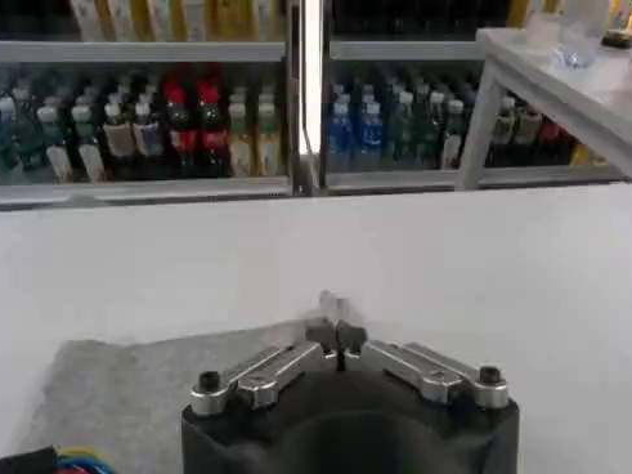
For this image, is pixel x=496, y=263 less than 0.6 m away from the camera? yes
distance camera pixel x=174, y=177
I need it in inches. I'd say 43.0 in.
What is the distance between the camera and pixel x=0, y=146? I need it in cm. That's 100.4 cm.
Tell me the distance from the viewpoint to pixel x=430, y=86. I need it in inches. That's 44.7 in.
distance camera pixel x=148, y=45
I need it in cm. I'd say 90.2 cm.
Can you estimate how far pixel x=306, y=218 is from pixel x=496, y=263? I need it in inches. Approximately 5.1 in.
